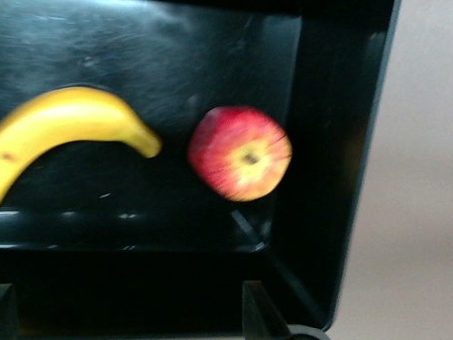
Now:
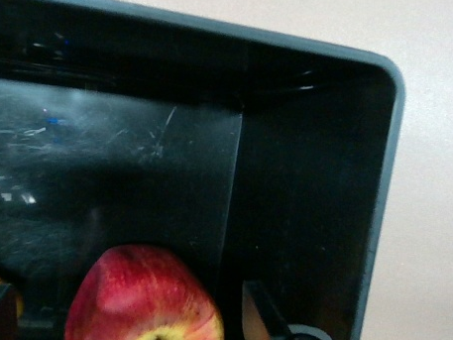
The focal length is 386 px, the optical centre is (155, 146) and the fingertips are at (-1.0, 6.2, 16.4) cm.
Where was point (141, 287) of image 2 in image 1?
[241, 118]
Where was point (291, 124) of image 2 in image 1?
[335, 16]
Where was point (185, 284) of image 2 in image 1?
[266, 119]
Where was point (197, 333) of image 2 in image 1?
[274, 145]
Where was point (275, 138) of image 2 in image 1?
[323, 29]
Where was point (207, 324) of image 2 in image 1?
[280, 141]
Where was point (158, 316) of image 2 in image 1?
[251, 135]
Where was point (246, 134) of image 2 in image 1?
[303, 30]
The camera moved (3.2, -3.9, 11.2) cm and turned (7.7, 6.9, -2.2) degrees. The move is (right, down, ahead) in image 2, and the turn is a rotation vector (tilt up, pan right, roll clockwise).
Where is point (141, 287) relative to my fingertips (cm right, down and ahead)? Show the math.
In image 1: (241, 118)
Lens distortion: small
With the camera's turn undone = (241, 118) rotated by (-7.7, -6.9, 2.2) degrees = (193, 172)
Disparity in y = 172 - 287 = -115 px
Pixels from centre = 172 - 146 = 26 px
Depth = (focal length × move down - pixels from centre × move ahead) / disparity = (386 × (-3.9) - 26 × 11.2) / (-115) = (-1505.4 - 291.2) / (-115) = -1796.6 / (-115) = 15.6 cm
Right of the camera = (x - centre x) × depth / focal length = (141 - 155) × 15.6 / 386 = -0.6 cm
Down from the camera = (y - centre y) × depth / focal length = (287 - 146) × 15.6 / 386 = 5.7 cm
Offset = (right, down, depth) - fingertips = (-0.6, 5.7, 15.6) - (-1.0, 6.2, 16.4) = (0.4, -0.5, -0.8) cm
If I closed now, would that point be between the fingertips? yes
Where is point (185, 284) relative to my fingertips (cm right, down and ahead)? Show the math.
In image 1: (266, 119)
Lens distortion: small
With the camera's turn undone = (266, 119) rotated by (-7.7, -6.9, 2.2) degrees = (217, 174)
Disparity in y = 174 - 284 = -110 px
Pixels from centre = 174 - 146 = 28 px
Depth = (focal length × move down - pixels from centre × move ahead) / disparity = (386 × (-3.9) - 28 × 11.2) / (-110) = (-1505.4 - 313.6) / (-110) = -1819 / (-110) = 16.5 cm
Right of the camera = (x - centre x) × depth / focal length = (185 - 155) × 16.5 / 386 = 1.3 cm
Down from the camera = (y - centre y) × depth / focal length = (284 - 146) × 16.5 / 386 = 5.9 cm
Offset = (right, down, depth) - fingertips = (1.3, 5.9, 16.5) - (-1.0, 6.2, 16.4) = (2.3, -0.3, 0.1) cm
If I closed now, would that point be between the fingertips? maybe
